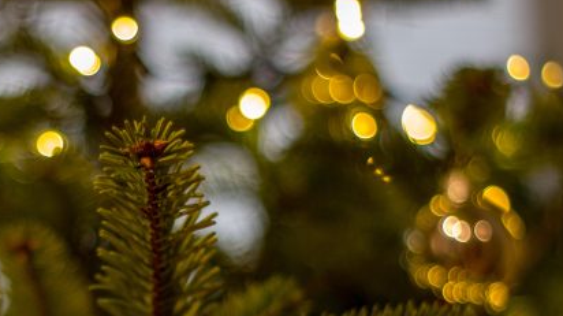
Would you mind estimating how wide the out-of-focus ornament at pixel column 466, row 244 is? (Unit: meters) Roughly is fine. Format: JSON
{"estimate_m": 0.07}
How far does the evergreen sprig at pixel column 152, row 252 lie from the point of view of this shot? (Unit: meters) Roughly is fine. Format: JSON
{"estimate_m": 0.56}
